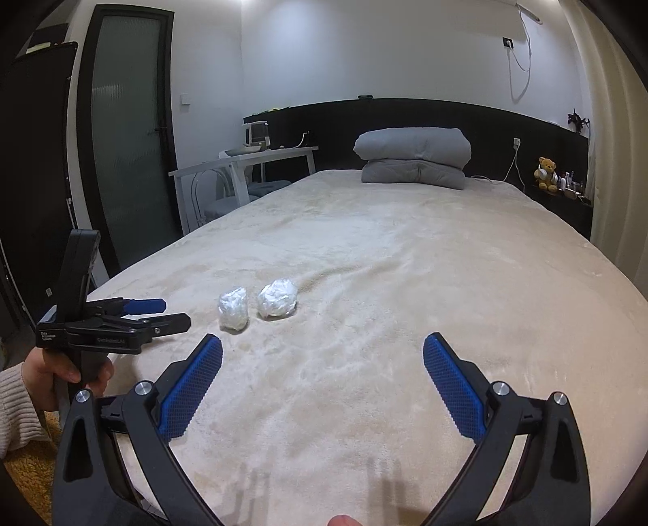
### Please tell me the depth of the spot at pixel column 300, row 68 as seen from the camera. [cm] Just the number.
159.8

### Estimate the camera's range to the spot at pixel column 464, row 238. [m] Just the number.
0.546

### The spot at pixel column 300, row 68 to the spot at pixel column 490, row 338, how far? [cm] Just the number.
225.9

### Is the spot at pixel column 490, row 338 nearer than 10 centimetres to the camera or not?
No.

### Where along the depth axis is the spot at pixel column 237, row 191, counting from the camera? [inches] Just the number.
44.8

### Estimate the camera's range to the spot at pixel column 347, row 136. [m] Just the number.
1.730

